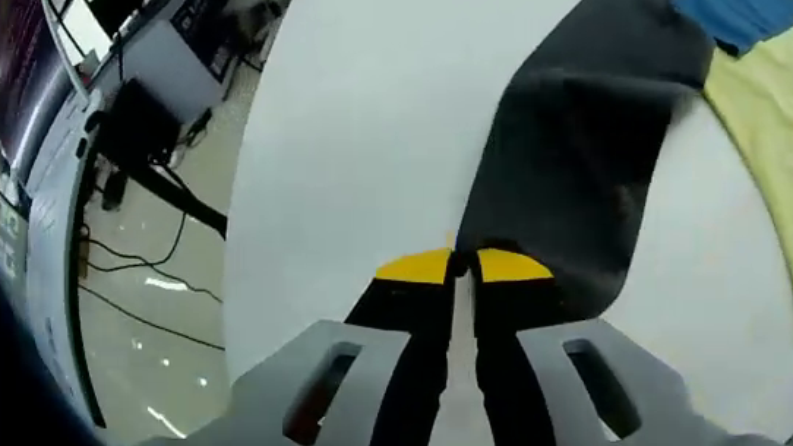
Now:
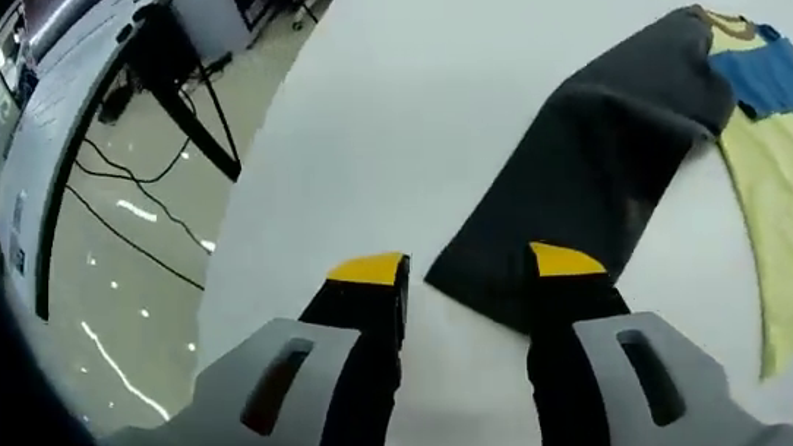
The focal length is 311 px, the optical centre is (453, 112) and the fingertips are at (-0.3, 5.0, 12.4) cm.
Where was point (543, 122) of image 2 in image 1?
[502, 122]
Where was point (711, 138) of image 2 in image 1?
[694, 92]
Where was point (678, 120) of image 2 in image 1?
[650, 85]
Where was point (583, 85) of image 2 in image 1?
[537, 73]
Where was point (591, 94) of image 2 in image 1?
[549, 80]
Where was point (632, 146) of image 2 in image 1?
[607, 125]
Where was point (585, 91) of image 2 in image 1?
[542, 79]
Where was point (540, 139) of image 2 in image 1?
[505, 141]
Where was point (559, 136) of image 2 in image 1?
[525, 133]
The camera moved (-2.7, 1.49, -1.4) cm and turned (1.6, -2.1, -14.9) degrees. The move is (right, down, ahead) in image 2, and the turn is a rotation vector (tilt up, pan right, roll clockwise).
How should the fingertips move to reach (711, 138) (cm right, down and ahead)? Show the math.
Match in image 1: (694, 92)
Lens distortion: too large to triangulate
Estimated depth ≈ 18.2 cm
Right of the camera ≈ 20.4 cm
Down from the camera ≈ 2.0 cm
From the fingertips = (right, down, depth) − fingertips = (20.4, 2.0, 18.2) − (-0.3, 5.0, 12.4) = (20.7, -3.0, 5.8) cm
Is that point where the fingertips would close? no
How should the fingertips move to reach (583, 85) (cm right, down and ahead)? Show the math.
Match in image 1: (537, 73)
Lens distortion: too large to triangulate
Estimated depth ≈ 21.2 cm
Right of the camera ≈ 9.4 cm
Down from the camera ≈ -2.0 cm
From the fingertips = (right, down, depth) − fingertips = (9.4, -2.0, 21.2) − (-0.3, 5.0, 12.4) = (9.7, -7.0, 8.8) cm
Is that point where the fingertips would close? no
